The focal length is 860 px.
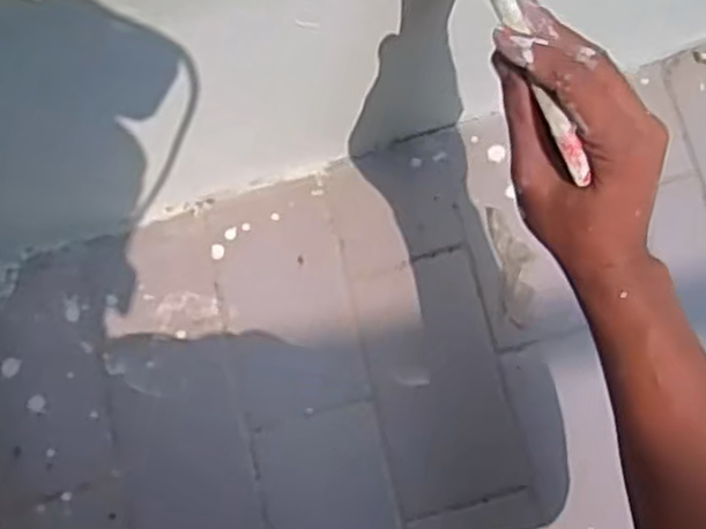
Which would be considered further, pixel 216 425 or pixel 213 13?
pixel 216 425

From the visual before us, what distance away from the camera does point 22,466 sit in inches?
29.57

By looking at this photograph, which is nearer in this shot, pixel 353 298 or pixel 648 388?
pixel 648 388

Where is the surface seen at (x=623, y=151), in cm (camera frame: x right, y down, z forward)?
(13.4, -5.6, 40.9)

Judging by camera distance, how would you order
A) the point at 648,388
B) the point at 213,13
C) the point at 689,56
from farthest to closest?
1. the point at 689,56
2. the point at 213,13
3. the point at 648,388

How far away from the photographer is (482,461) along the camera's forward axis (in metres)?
0.666

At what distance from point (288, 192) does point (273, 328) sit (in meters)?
0.114

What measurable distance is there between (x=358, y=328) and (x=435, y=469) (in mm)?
129

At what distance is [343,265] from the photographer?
72.9 centimetres

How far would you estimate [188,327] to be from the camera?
747 millimetres

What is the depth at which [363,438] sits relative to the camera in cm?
69.4

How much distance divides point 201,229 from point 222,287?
5.3 cm

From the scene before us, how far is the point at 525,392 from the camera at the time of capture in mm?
668

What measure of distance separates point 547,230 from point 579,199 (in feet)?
0.097

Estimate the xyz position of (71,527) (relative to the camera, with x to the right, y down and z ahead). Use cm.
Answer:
(-20.5, 20.2, 73.0)

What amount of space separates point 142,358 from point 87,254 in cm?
10.3

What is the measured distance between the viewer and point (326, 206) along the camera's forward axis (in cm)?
74.2

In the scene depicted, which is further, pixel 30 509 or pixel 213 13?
pixel 30 509

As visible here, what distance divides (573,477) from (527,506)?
1.66 inches

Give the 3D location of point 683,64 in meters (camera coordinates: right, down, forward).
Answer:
(0.281, -0.173, 0.690)

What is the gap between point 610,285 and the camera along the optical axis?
1.446 feet

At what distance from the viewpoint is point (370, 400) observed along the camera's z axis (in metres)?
0.699

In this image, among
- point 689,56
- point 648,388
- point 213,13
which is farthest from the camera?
point 689,56
